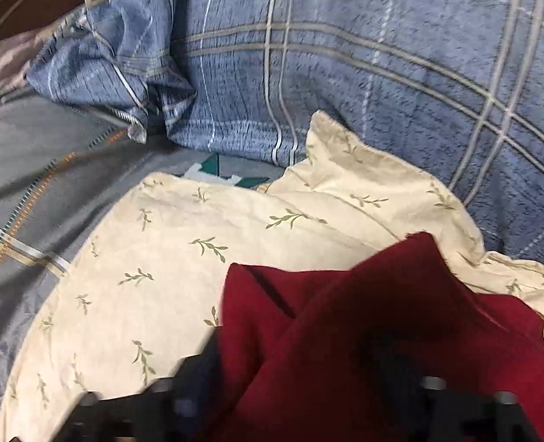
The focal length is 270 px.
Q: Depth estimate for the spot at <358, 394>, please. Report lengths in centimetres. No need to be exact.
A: That's 8 cm.
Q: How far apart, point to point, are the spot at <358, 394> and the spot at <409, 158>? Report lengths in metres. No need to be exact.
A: It comes to 0.13 m.
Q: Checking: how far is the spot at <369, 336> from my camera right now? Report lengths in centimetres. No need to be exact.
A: The spot at <369, 336> sits about 9 cm away.
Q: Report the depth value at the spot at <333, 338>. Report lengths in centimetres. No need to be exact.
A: Estimated at 9 cm.
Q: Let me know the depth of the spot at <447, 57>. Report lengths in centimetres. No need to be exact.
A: Approximately 10 cm.
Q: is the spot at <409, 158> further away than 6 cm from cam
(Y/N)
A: Y
